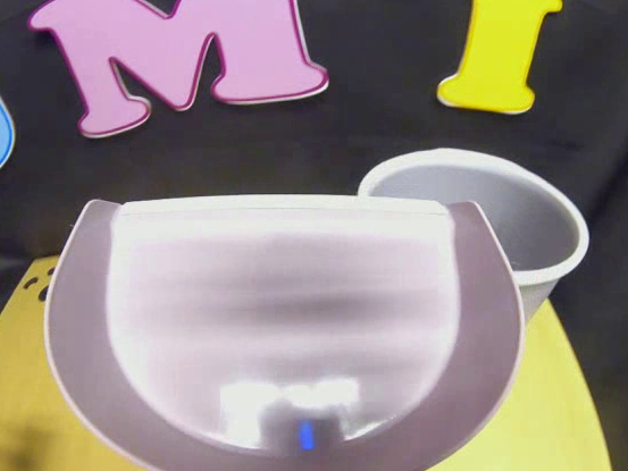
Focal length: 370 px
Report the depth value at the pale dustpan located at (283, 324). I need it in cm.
14.5cm
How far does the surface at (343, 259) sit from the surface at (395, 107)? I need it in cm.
40.3cm
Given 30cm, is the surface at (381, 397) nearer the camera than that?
yes
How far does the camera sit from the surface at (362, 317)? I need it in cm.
14.7cm
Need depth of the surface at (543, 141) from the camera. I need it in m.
0.514m
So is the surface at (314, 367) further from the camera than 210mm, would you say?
no
